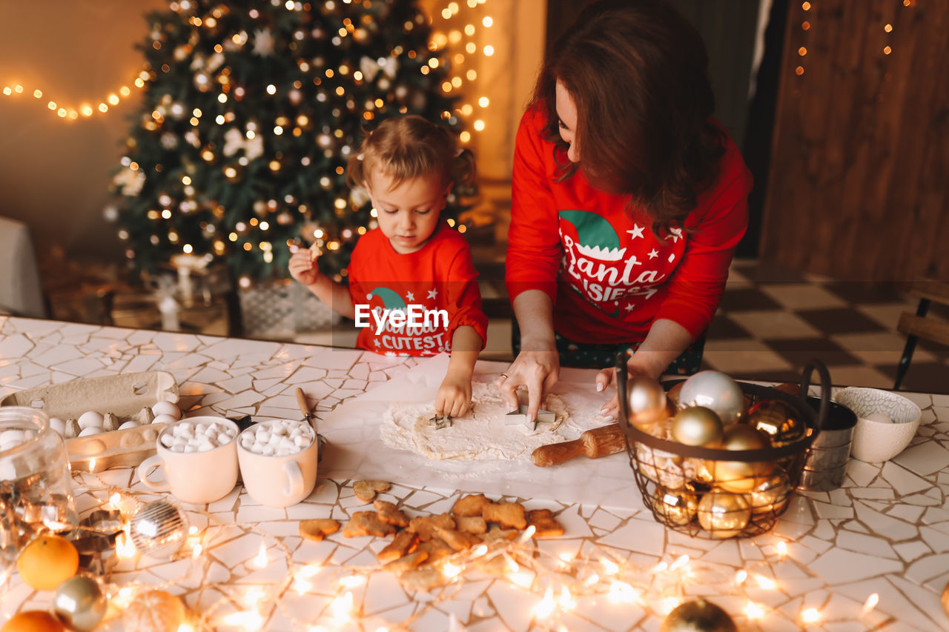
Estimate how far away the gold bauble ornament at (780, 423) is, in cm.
82.6
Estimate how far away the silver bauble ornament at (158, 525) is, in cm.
83.3
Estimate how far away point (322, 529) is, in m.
0.863
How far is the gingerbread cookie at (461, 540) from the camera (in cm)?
84.1
